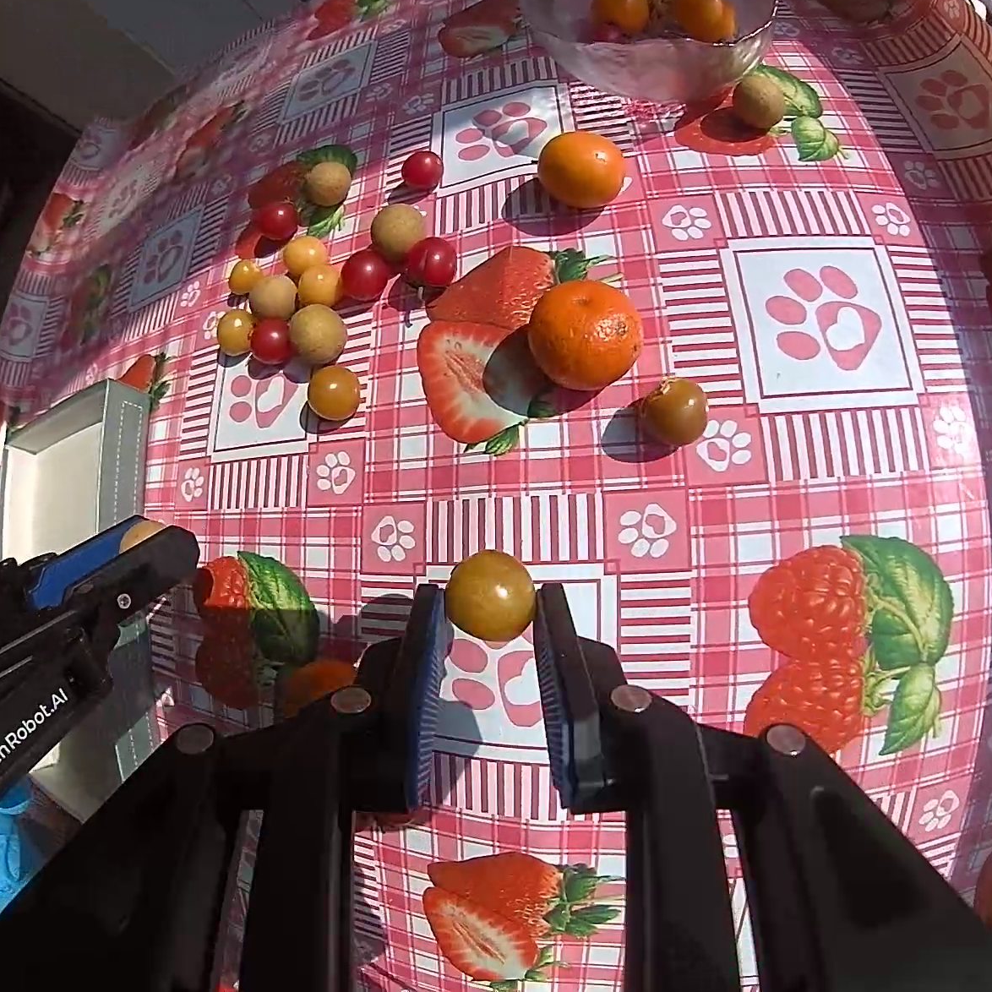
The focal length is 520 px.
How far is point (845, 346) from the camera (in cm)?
15.9
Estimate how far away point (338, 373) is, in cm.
20.9
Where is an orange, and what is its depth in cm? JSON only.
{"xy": [585, 334], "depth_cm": 15.8}
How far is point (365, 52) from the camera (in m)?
0.282
